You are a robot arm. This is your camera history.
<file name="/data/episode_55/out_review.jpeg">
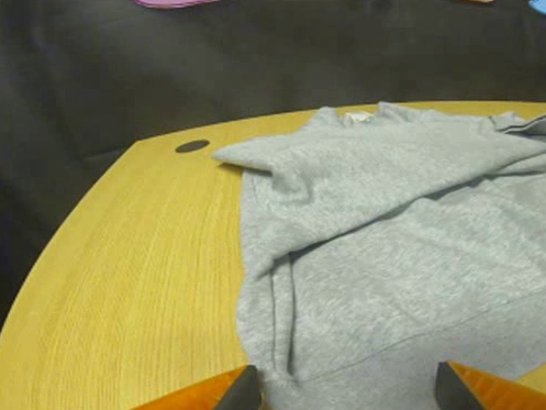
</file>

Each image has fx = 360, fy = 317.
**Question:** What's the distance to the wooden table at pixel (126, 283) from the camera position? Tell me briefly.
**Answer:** Depth: 24.8 centimeters.

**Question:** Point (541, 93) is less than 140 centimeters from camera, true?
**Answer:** Yes.

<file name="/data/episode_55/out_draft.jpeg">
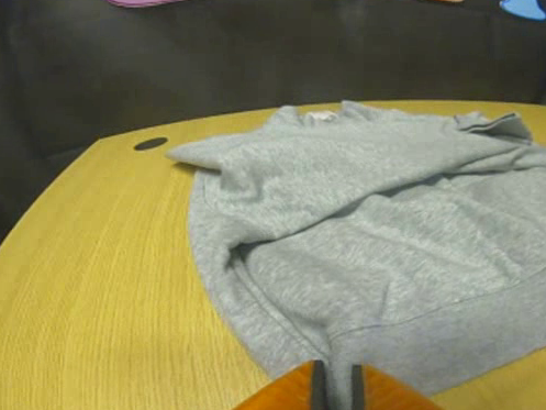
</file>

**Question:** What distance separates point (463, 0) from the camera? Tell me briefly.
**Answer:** Depth: 56.2 centimeters.

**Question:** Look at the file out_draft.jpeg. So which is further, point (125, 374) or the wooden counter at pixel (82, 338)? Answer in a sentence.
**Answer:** The wooden counter at pixel (82, 338), it's more distant.

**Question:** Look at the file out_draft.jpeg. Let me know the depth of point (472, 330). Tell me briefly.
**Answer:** Estimated at 14.0 centimeters.

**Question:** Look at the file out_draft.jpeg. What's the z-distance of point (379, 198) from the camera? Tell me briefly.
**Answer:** Depth: 24.8 centimeters.

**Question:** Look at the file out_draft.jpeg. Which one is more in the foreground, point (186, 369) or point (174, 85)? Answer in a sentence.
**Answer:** Point (186, 369) is nearer the lens.

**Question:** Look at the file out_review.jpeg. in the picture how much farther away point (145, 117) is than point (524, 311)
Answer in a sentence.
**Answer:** It's 48.6 centimeters deeper.

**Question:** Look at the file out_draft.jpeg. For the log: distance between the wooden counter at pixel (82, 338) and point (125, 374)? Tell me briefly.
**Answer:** 4.6 centimeters or so.

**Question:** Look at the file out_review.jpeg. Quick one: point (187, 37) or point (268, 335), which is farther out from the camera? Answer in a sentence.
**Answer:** That would be point (187, 37).

